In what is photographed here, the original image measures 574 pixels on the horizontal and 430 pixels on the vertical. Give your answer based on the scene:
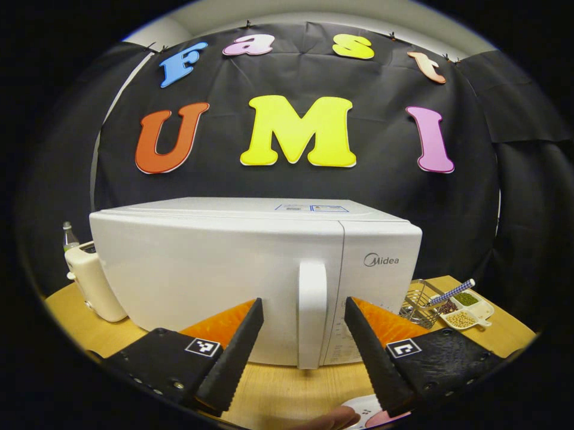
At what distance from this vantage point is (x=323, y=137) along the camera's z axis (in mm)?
495

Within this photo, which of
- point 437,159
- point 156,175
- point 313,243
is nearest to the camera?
point 313,243

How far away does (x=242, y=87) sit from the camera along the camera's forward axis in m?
0.49

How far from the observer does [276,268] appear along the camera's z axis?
13.0 centimetres

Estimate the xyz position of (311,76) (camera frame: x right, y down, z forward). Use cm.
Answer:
(6.3, -52.6, 47.6)

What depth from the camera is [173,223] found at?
0.13 metres

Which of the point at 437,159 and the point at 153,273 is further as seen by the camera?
the point at 437,159

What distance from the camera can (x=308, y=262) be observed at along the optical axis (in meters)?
0.13

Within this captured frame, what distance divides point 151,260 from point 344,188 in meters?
0.48

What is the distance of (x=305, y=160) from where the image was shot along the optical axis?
50.5 cm

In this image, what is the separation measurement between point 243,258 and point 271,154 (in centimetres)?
43.8

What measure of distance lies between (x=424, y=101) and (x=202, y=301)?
0.85 m

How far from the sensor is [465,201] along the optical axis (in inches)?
17.79

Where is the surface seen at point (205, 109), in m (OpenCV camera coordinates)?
(-0.279, -0.388, 0.496)

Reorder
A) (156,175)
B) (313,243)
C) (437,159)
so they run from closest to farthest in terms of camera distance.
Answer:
(313,243) → (437,159) → (156,175)

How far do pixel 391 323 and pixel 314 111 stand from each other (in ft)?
1.93

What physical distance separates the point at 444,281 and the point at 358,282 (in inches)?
18.70

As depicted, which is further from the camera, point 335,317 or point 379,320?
point 335,317

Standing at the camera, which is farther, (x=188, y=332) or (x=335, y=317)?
(x=335, y=317)

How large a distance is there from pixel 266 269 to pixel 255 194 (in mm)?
408

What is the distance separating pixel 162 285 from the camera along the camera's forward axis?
14.1cm

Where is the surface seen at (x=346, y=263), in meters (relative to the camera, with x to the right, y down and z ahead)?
(0.041, 0.038, 0.125)

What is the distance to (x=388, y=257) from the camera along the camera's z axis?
121 millimetres
